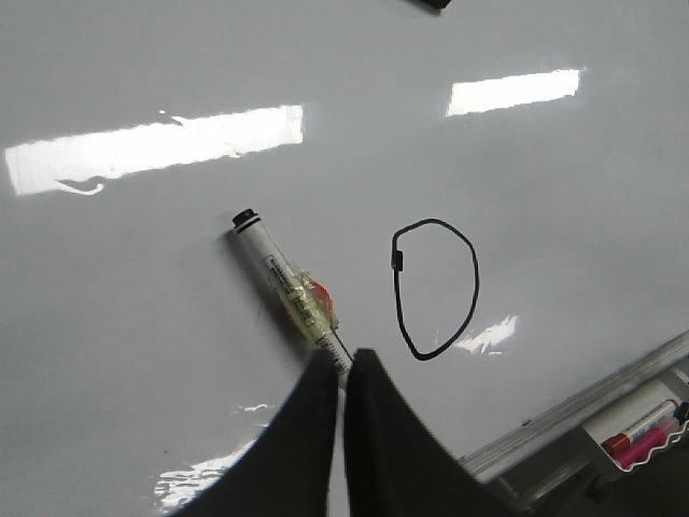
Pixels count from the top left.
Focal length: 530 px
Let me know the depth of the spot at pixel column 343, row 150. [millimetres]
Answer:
The camera is 350 mm from the spot at pixel column 343, row 150.
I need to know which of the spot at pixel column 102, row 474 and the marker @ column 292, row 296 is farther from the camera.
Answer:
The marker @ column 292, row 296 is farther.
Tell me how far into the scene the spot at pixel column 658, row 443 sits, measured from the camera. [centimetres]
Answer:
58.6 cm.
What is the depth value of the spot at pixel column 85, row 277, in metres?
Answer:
The spot at pixel column 85, row 277 sits about 0.252 m away.
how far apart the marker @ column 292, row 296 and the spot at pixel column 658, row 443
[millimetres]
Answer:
They're about 516 mm apart.
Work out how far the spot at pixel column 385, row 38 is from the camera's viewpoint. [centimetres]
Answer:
Around 39.3 cm.
